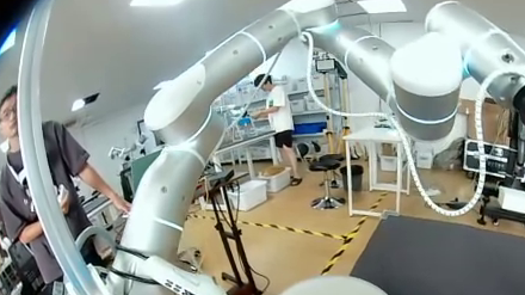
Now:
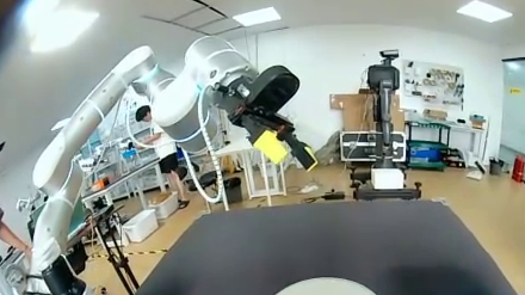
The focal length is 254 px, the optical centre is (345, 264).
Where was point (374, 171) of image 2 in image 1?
[502, 189]
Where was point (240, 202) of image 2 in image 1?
[359, 191]
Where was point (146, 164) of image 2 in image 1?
[261, 134]
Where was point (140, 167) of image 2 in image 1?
[254, 137]
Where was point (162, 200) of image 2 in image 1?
[275, 173]
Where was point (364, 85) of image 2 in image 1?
[490, 94]
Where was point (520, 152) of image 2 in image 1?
out of view
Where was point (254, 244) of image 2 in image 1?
[488, 282]
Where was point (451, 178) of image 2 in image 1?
out of view
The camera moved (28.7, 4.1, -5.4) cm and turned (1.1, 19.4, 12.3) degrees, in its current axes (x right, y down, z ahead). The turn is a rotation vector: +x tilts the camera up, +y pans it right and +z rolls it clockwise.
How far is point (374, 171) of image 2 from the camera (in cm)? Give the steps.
Same point in image 1: (502, 189)
Lens distortion: too large to triangulate
Depth by eye ~ 239.4 cm
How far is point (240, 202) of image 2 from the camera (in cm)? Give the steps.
Same point in image 1: (359, 191)
Lens distortion: too large to triangulate
Depth by eye ~ 270.9 cm
